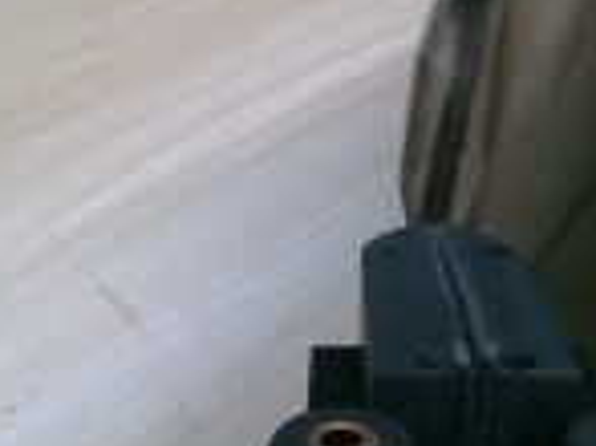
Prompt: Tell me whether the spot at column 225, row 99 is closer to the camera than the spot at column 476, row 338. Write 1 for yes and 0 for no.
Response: 0

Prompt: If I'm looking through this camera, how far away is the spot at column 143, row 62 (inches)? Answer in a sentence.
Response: The camera is 13.0 inches from the spot at column 143, row 62.

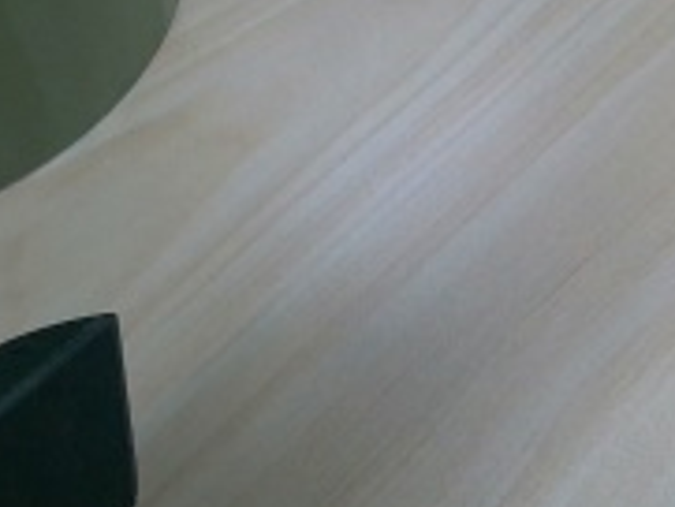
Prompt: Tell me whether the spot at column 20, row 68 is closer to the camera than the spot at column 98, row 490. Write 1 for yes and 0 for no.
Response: 0

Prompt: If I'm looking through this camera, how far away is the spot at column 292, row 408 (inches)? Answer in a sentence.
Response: The camera is 6.0 inches from the spot at column 292, row 408.

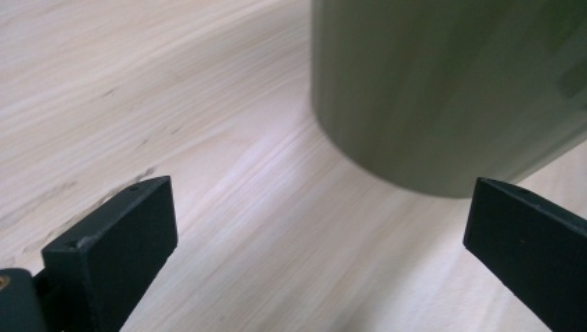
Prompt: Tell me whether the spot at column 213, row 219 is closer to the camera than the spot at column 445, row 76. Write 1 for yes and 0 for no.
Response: 0

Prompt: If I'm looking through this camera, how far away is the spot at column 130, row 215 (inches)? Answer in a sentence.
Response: The camera is 2.6 inches from the spot at column 130, row 215.

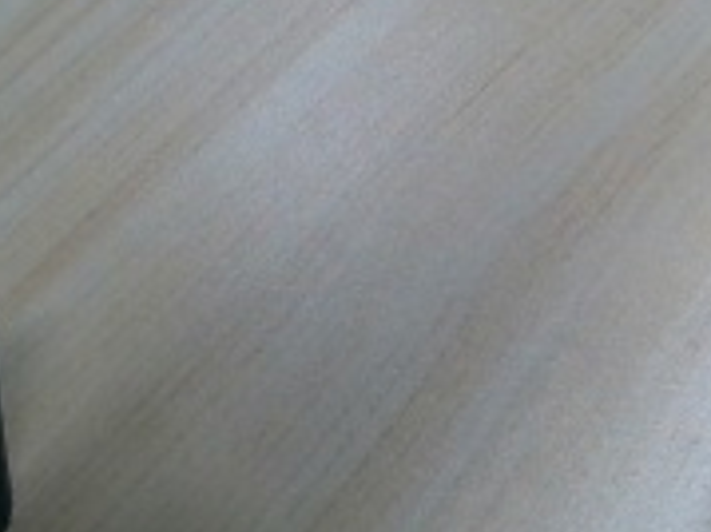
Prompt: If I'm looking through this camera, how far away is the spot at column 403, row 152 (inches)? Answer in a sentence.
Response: The camera is 4.7 inches from the spot at column 403, row 152.

